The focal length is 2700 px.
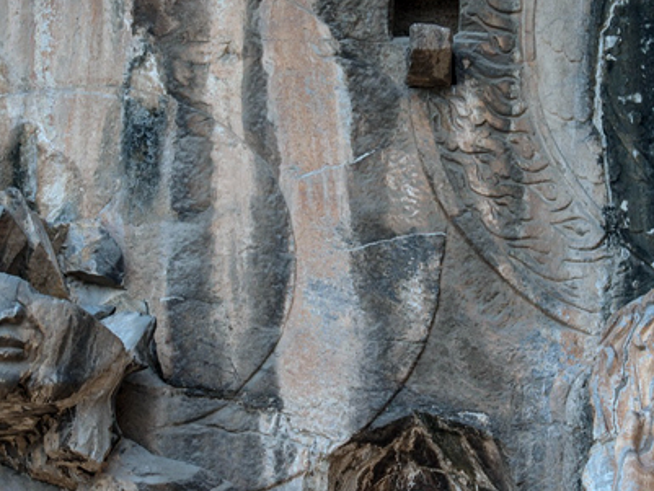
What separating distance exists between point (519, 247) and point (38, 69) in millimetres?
1768

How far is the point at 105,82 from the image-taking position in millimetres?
9183

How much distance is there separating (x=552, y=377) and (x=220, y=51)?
5.30 ft

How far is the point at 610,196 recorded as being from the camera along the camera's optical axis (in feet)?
29.1

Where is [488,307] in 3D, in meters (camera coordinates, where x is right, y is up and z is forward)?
(0.53, -0.20, 8.78)

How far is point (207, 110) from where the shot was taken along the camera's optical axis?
9.11 metres

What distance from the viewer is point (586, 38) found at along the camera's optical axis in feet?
29.7

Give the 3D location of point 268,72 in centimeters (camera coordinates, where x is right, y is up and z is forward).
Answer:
(-20, 59, 914)

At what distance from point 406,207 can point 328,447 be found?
0.85 meters

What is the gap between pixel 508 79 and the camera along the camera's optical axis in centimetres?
903

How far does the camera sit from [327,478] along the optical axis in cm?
866

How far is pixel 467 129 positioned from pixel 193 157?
922 millimetres

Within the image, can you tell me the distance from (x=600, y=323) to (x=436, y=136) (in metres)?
0.85

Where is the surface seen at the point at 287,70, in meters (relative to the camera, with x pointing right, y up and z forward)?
(-0.13, 0.59, 9.14)

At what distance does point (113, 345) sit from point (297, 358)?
0.70 metres

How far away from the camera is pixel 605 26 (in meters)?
9.05

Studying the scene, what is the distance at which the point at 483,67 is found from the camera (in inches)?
356

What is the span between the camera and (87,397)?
27.3 feet
